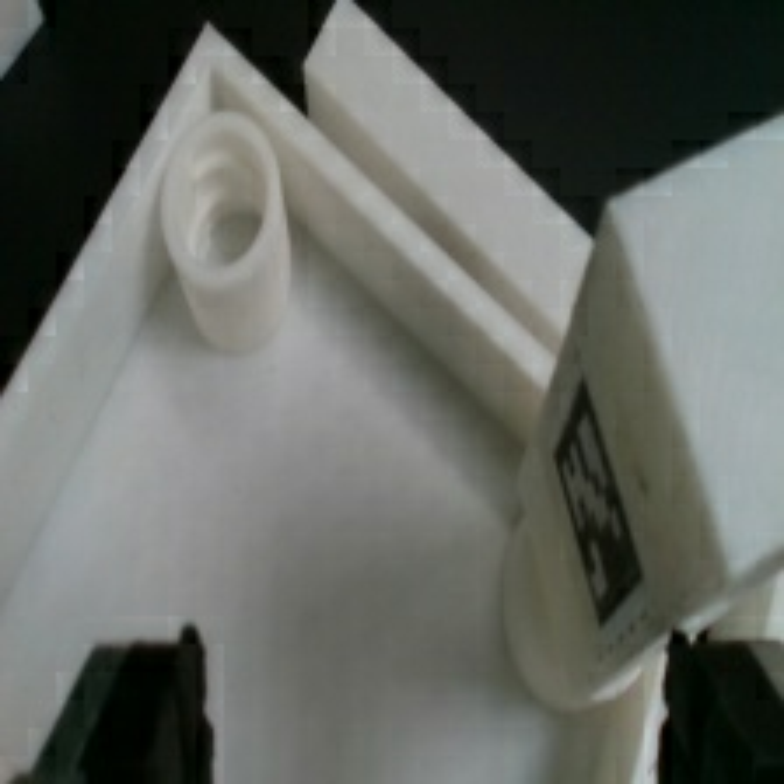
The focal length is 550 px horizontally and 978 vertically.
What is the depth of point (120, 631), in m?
0.15
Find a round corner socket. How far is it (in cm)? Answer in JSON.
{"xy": [222, 197], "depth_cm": 16.9}
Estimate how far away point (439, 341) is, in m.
0.17
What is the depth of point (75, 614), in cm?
15.2
